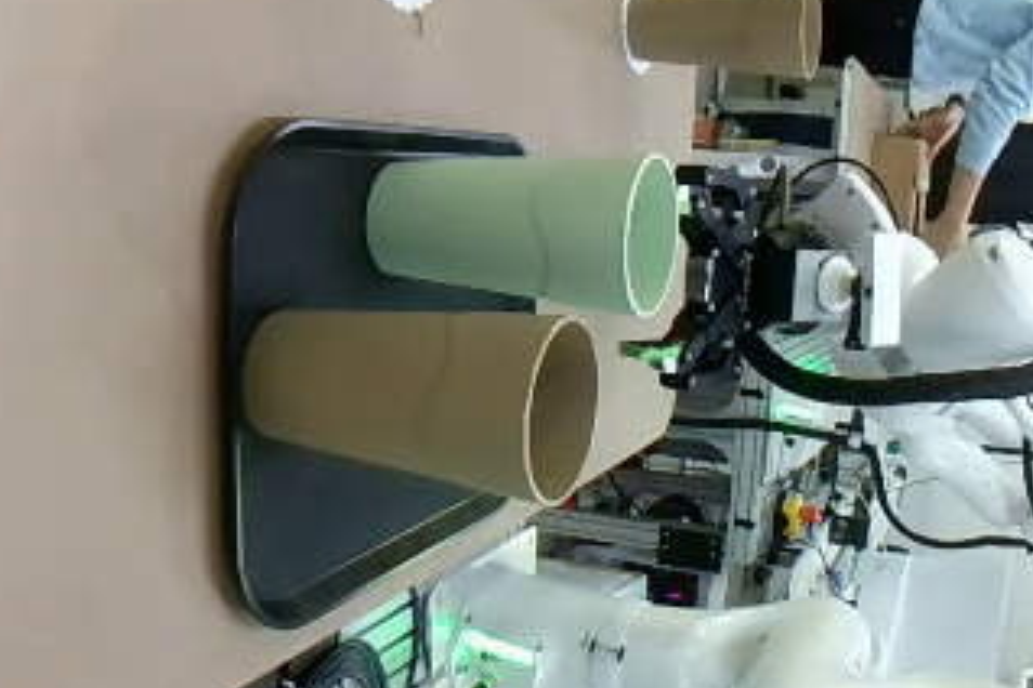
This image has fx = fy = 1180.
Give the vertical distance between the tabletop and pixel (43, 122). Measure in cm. 0.0 cm
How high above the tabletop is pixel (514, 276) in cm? 9.5 cm
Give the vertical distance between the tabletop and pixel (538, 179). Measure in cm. 10.8 cm
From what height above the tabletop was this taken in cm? 35.5 cm
